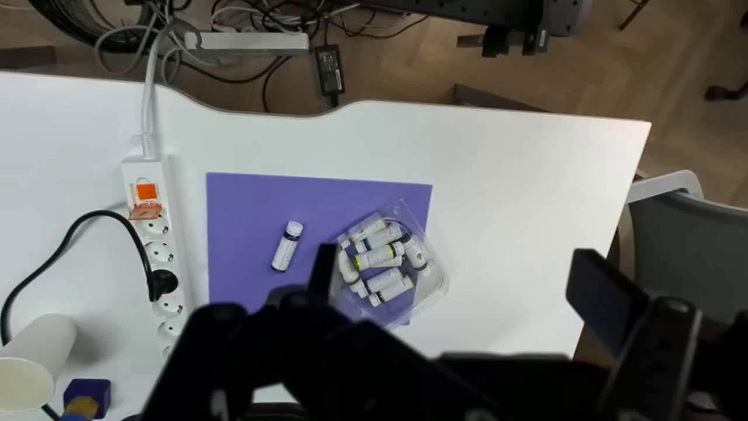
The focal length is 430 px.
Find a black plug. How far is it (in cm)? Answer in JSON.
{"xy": [165, 282], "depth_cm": 59.5}
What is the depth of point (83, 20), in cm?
117.9
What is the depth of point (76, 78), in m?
0.506
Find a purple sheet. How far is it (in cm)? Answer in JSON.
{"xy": [252, 204], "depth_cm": 61.2}
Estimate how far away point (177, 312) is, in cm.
62.4
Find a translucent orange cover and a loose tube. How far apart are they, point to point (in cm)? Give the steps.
Translucent orange cover: pixel (146, 211), depth ≈ 55.0 cm
Loose tube: pixel (287, 249), depth ≈ 63.0 cm
Offset in the image plane ≈ 17.3 cm
Depth offset = 63.0 - 55.0 = 8.0 cm
Straight-line distance = √(offset in the image plane² + depth offset²) = √(17.3² + 8.0²) = 19.1 cm
